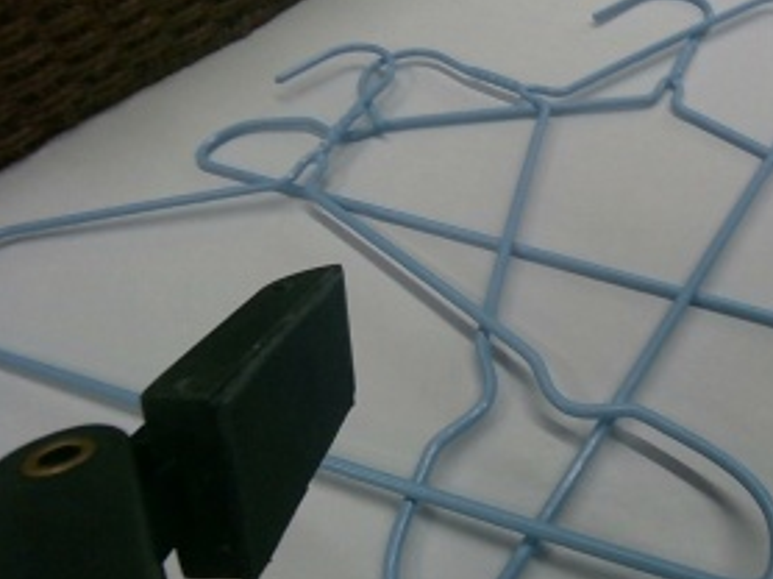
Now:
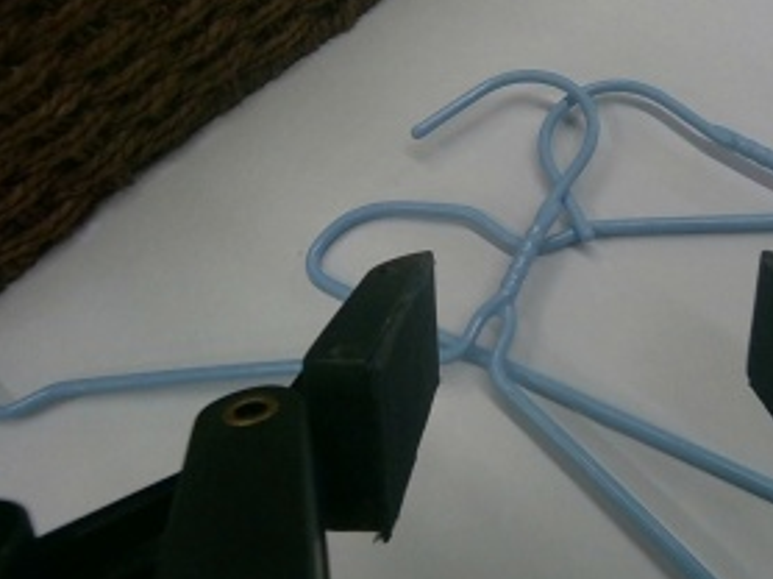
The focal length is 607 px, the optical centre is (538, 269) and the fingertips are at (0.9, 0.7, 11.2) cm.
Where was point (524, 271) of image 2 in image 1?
[334, 141]
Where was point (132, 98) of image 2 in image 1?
[82, 59]
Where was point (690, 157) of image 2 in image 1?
[456, 88]
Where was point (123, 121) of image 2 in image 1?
[74, 74]
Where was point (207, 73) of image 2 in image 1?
[137, 51]
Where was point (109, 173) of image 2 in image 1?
[60, 110]
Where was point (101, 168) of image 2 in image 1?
[54, 105]
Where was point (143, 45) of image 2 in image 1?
[94, 24]
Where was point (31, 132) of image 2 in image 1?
[9, 69]
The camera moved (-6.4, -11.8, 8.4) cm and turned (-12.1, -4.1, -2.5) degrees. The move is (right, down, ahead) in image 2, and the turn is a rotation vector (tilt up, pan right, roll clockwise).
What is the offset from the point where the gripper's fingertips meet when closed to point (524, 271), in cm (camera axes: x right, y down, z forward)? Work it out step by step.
Same point in image 1: (334, 141)
Lens distortion: small
Without the rotation = (334, 141) rotated by (12.1, 4.1, 2.5) degrees = (378, -5)
Parallax in y = -5 - 271 = -276 px
Pixels from centre = -5 - 269 = -274 px
Depth = (focal length * move down - pixels from centre * move ahead) / parallax = (607 * (-11.8) - (-274) * 8.4) / (-276) = (-7162.6 - (-2301.6)) / (-276) = -4861 / (-276) = 17.6 cm
Right of the camera = (x - centre x) * depth / focal length = (524 - 538) * 17.6 / 607 = -0.4 cm
Down from the camera = (y - centre y) * depth / focal length = (271 - 269) * 17.6 / 607 = 0.1 cm
Offset = (right, down, depth) - fingertips = (-0.4, 0.1, 17.6) - (0.9, 0.7, 11.2) = (-1.3, -0.6, 6.4) cm
Between the fingers? no
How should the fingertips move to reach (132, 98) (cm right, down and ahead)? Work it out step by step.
Same point in image 1: (82, 59)
Lens distortion: small
Without the rotation = (82, 59) rotated by (12.1, 4.1, 2.5) degrees = (117, -103)
Parallax in y = -103 - 98 = -201 px
Pixels from centre = -103 - 269 = -372 px
Depth = (focal length * move down - pixels from centre * move ahead) / parallax = (607 * (-11.8) - (-372) * 8.4) / (-201) = (-7162.6 - (-3124.8)) / (-201) = -4037.8 / (-201) = 20.1 cm
Right of the camera ~ -13.6 cm
Down from the camera ~ -5.7 cm
Offset = (right, down, depth) - fingertips = (-13.6, -5.7, 20.1) - (0.9, 0.7, 11.2) = (-14.5, -6.4, 8.9) cm
Between the fingers? no
